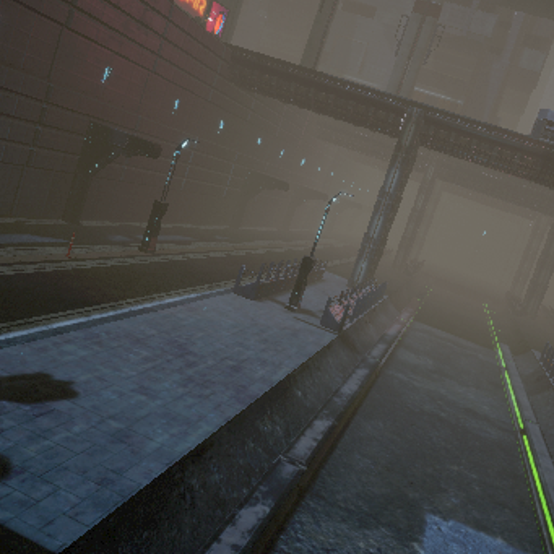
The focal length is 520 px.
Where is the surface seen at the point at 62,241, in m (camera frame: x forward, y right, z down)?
(23.02, -8.49, -1.54)

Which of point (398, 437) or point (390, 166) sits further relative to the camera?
point (390, 166)

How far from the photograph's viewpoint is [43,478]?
8.86m

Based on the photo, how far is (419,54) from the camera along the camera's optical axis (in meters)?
39.6

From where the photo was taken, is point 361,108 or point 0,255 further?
point 361,108

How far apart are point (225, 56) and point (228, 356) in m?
24.2

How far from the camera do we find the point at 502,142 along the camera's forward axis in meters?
28.3

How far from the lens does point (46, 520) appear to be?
8.03 meters

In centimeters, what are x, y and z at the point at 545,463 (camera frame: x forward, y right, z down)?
(1555, 851, 591)

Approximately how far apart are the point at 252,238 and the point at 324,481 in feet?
97.6

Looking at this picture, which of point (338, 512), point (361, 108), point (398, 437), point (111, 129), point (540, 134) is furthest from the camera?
point (361, 108)

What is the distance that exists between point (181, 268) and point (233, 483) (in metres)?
14.3

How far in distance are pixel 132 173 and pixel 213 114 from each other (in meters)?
8.24

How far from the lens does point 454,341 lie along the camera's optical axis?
106 feet

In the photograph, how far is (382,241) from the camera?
34.4m

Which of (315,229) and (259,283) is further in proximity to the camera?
(315,229)

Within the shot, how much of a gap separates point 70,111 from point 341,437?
1901cm

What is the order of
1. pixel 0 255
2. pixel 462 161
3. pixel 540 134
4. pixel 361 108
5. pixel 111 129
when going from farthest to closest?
pixel 462 161, pixel 361 108, pixel 540 134, pixel 111 129, pixel 0 255

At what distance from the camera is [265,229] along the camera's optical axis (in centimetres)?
4922

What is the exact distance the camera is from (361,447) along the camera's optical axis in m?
15.0

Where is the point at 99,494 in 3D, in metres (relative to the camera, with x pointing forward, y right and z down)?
(8.80, -2.62, 3.33)

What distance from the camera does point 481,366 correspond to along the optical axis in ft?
93.0

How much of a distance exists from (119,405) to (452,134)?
82.2 feet
